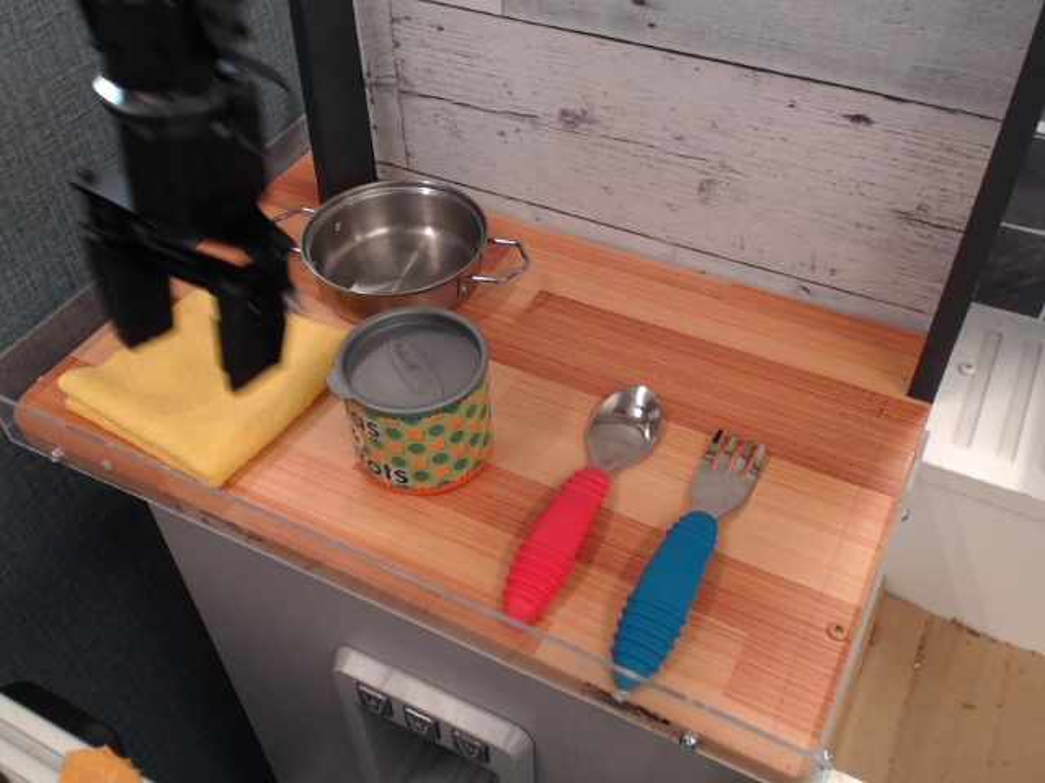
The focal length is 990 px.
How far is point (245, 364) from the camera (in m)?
0.37
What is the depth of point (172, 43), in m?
0.32
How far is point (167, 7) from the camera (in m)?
0.31
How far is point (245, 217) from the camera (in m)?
0.36
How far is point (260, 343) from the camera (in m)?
0.38
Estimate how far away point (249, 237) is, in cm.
34.7
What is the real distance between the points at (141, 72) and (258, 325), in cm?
9.3
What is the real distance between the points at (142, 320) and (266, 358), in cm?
5.8
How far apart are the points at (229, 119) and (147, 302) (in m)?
0.09
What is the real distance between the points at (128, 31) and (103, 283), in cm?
10.7
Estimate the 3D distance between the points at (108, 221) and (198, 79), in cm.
7.8
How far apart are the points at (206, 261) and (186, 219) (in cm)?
2.1
